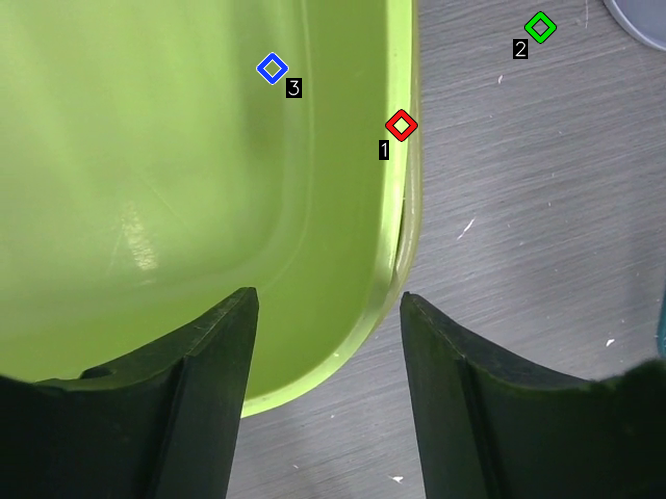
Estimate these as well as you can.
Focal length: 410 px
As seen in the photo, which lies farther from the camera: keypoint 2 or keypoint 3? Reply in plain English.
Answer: Looks like keypoint 2.
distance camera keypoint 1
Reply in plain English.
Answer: It's roughly 126 millimetres from the lens.
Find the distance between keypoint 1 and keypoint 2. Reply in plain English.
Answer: About 268 millimetres apart.
